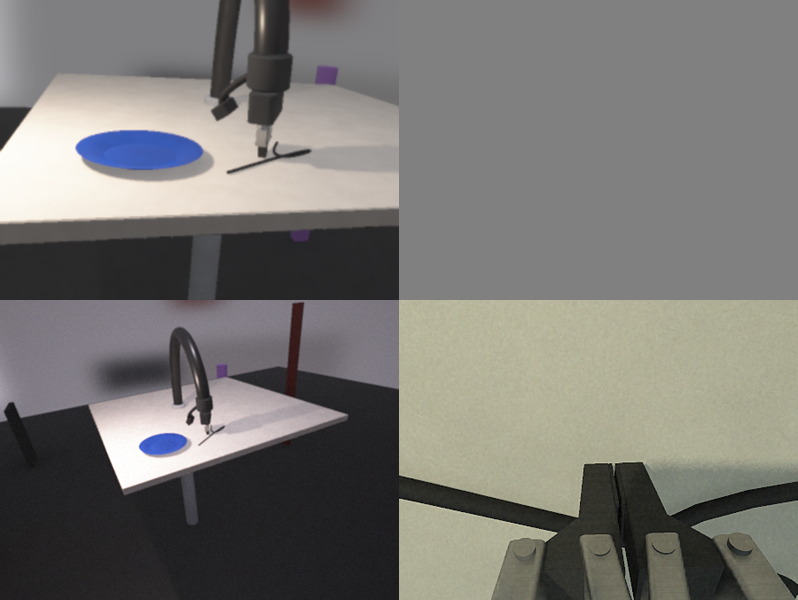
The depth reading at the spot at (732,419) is 92 mm.
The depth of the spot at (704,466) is 101 mm.
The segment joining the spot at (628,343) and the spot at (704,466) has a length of 48 mm.
